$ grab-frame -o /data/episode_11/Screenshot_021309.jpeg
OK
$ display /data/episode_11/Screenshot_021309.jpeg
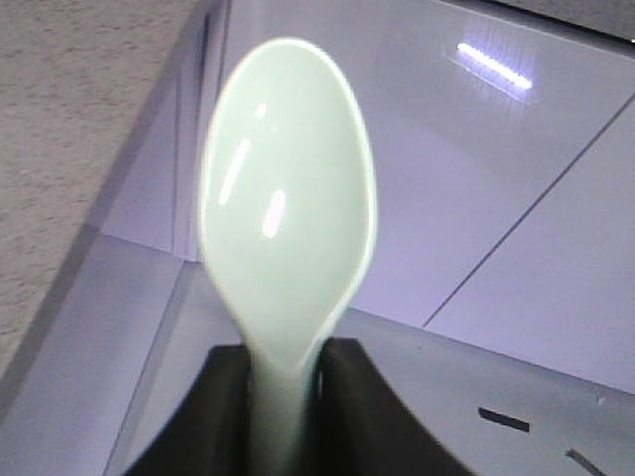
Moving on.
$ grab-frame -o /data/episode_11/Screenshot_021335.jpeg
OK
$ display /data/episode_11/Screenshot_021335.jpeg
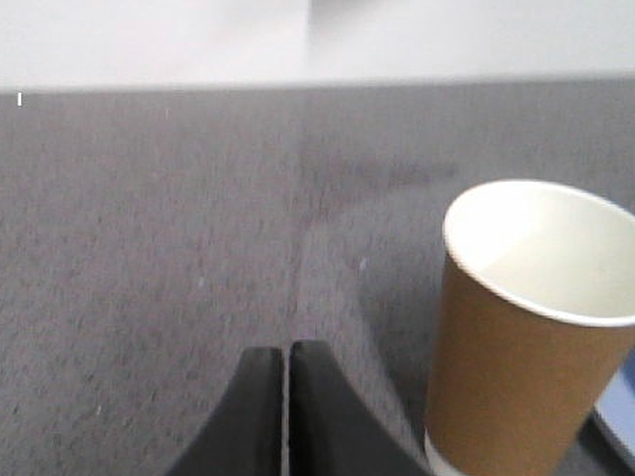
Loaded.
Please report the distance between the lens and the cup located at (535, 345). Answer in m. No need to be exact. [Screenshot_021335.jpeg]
Roughly 0.26 metres
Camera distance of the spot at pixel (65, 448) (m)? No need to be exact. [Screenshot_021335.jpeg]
Roughly 0.33 metres
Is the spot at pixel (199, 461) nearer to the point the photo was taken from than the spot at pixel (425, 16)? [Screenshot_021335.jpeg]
Yep
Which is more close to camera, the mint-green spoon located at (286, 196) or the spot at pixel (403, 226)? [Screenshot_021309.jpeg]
The mint-green spoon located at (286, 196)
